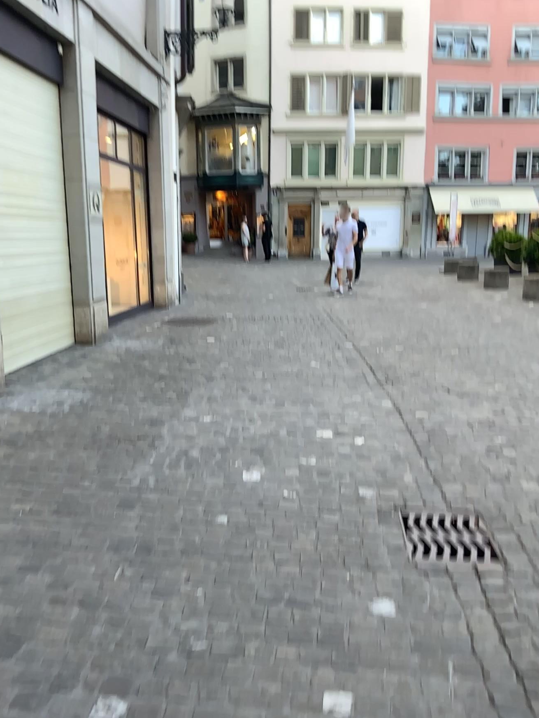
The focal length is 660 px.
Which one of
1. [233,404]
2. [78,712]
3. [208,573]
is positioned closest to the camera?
[78,712]

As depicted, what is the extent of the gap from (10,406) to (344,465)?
2.49m

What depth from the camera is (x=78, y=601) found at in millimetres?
2317

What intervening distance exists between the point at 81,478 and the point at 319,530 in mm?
1320

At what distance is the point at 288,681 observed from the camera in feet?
6.26

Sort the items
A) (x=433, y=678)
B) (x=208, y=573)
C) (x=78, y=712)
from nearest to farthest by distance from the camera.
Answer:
1. (x=78, y=712)
2. (x=433, y=678)
3. (x=208, y=573)

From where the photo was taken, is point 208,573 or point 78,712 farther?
point 208,573

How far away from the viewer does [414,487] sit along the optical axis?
3499 millimetres

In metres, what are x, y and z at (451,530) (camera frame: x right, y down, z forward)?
(0.83, 0.78, 2.99)

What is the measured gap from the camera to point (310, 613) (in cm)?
227

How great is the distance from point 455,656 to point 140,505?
164cm

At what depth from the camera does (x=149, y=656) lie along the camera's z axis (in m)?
2.01

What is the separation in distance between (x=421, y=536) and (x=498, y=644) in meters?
0.81

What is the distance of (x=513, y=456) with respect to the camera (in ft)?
12.9

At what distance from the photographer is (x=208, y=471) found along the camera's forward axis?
3.62m

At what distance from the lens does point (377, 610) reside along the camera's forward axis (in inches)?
91.1

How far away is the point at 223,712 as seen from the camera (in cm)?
178

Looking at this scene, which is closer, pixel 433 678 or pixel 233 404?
pixel 433 678

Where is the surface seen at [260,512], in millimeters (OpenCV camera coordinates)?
(-43, 734, 3139)

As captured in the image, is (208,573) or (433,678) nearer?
(433,678)

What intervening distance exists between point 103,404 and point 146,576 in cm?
250

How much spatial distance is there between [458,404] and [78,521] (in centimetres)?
309

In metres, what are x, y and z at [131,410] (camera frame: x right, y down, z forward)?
(-0.99, 0.37, 4.70)
